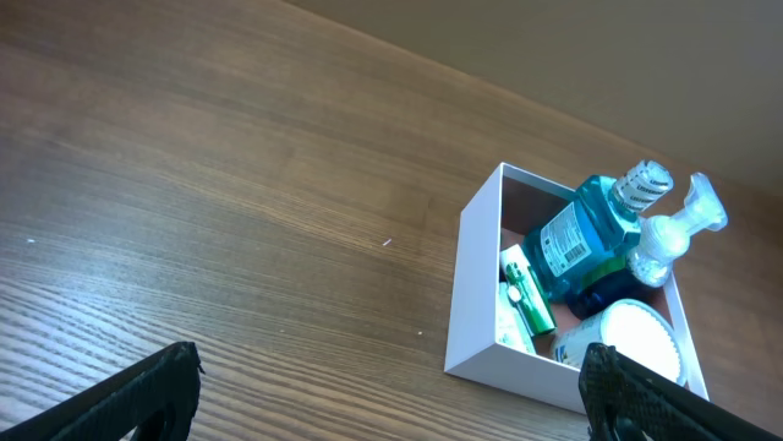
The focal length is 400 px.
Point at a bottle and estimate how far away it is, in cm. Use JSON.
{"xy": [591, 233], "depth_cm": 35.9}
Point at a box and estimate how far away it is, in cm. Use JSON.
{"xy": [518, 201], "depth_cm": 43.5}
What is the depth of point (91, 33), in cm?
45.1
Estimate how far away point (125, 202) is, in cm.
35.4
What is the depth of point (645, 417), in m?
0.072
